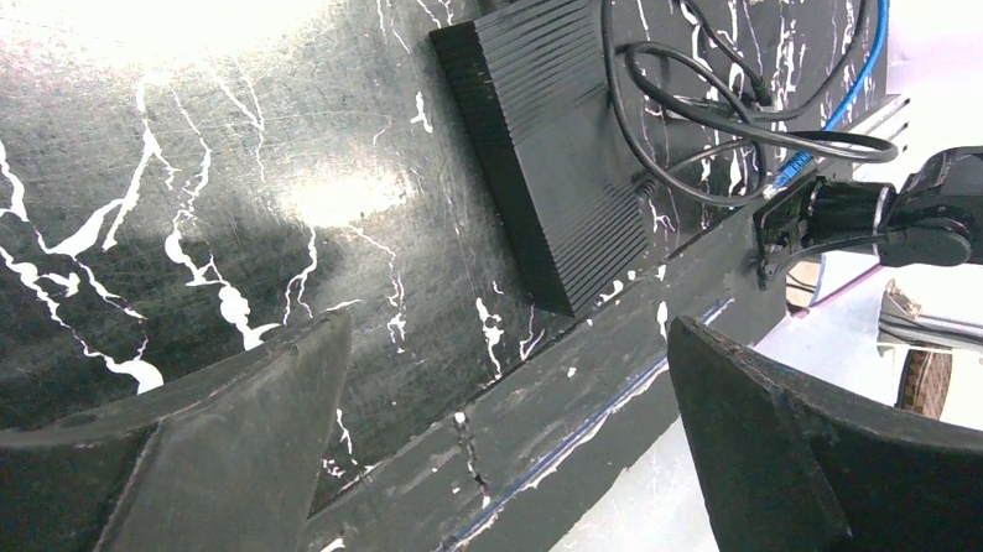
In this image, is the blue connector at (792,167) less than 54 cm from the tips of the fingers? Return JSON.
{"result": true}

